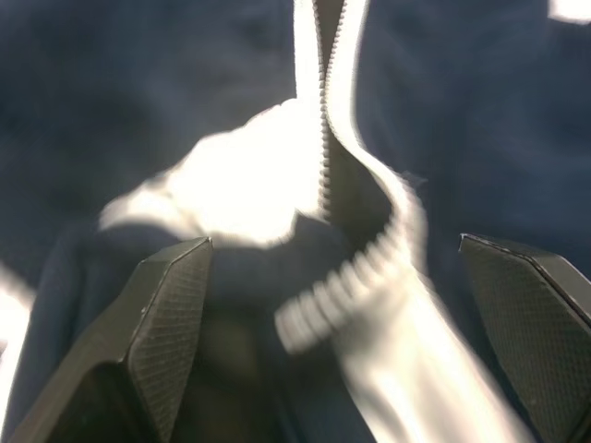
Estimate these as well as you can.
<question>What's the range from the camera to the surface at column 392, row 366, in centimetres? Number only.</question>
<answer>10.1</answer>
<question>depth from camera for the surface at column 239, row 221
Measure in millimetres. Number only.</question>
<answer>116</answer>
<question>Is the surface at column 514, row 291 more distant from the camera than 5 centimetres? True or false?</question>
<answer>True.</answer>
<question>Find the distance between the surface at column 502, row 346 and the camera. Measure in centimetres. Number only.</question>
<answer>8.2</answer>
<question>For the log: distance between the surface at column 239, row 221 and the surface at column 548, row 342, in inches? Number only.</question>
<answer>3.3</answer>
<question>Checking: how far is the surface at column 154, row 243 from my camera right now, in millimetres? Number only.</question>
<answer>106</answer>
